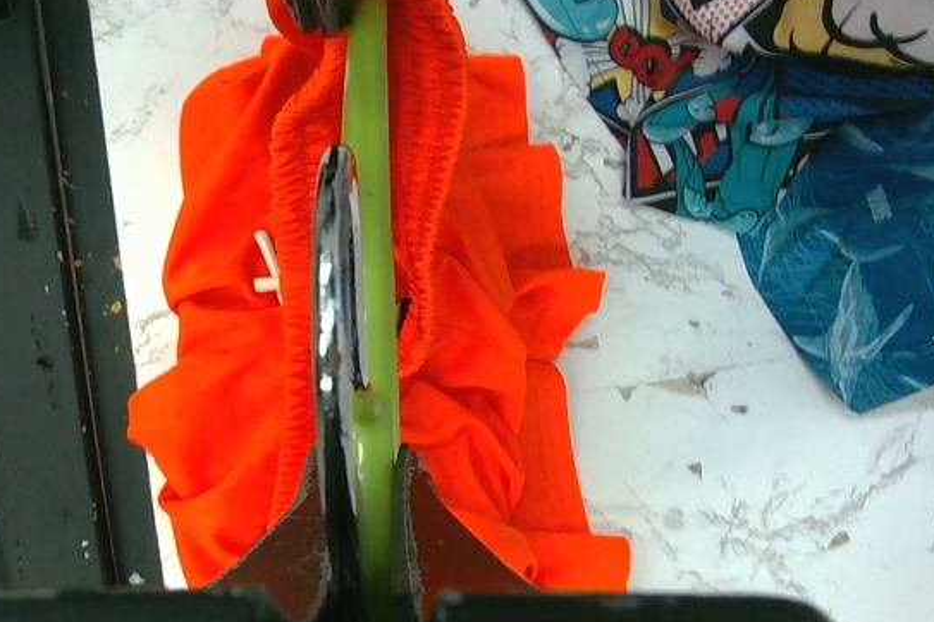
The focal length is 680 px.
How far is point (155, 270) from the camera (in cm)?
35.4
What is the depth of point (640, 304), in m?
0.390
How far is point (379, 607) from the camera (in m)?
0.116
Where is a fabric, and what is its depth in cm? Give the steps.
Position in the image: (841, 262)
Endpoints: (840, 129), (840, 396)
Apparent size = 396 - 129 = 267 px
Physical size ≈ 14.9 cm
Depth = focal length * physical size / apparent size = 680 * 14.9 / 267 = 37.9 cm
